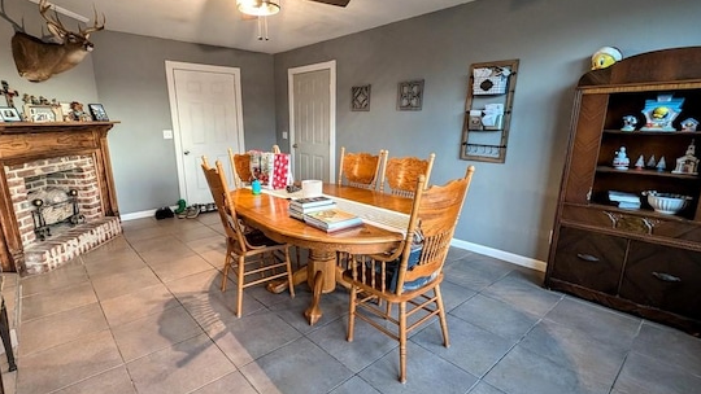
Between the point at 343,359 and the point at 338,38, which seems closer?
the point at 343,359

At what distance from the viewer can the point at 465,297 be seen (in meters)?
2.55

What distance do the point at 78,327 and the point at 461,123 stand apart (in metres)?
3.45

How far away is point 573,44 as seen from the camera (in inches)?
106

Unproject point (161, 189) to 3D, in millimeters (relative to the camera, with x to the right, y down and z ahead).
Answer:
(-2616, -96, 4468)

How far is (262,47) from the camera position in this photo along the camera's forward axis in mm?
4826

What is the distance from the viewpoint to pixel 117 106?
3.93 metres

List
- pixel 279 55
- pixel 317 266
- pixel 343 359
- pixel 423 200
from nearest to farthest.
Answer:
1. pixel 423 200
2. pixel 343 359
3. pixel 317 266
4. pixel 279 55

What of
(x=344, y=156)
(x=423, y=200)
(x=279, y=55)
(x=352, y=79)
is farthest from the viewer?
(x=279, y=55)

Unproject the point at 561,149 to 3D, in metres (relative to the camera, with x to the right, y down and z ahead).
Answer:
(1.67, -0.38, 2.83)

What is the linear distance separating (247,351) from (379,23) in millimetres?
3489

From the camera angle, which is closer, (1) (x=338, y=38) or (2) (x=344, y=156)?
(2) (x=344, y=156)

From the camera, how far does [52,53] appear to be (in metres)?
2.92

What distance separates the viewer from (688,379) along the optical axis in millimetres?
1805

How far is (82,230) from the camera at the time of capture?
128 inches

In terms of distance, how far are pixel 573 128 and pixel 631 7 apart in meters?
0.89

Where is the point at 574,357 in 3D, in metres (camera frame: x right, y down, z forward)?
(1.23, 0.89, 1.94)

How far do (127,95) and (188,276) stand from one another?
2695 mm

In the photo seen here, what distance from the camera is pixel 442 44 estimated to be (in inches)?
133

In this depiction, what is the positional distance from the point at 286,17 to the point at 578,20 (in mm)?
2557

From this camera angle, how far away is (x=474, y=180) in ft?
11.1

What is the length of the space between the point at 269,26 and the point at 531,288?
368cm
